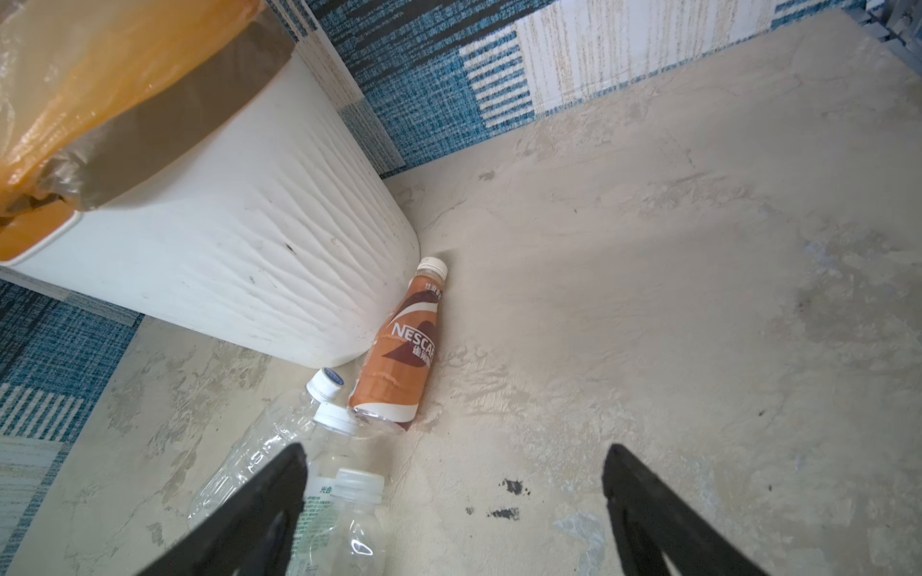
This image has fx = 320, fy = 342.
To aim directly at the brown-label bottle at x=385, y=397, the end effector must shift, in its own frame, down.
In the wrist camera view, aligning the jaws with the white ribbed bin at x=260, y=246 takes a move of 136 mm to the left and 6 mm up.
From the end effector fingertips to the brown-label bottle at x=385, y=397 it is 175 mm.
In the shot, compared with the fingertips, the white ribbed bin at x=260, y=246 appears higher.
